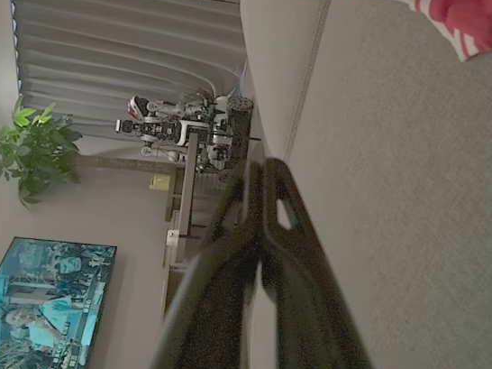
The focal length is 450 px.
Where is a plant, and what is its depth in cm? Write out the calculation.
Location: (35, 151)
Edge pixels: (33, 203), (39, 113)
Apparent size = √((39 − 33)² + (203 − 113)²) = 90 px
Real size ≈ 72.3 cm
Depth = focal length × real size ÷ apparent size = 450 × 72.3 ÷ 90 = 361.5 cm
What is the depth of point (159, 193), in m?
3.84
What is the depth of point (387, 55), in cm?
30.5
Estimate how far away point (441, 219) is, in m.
0.23
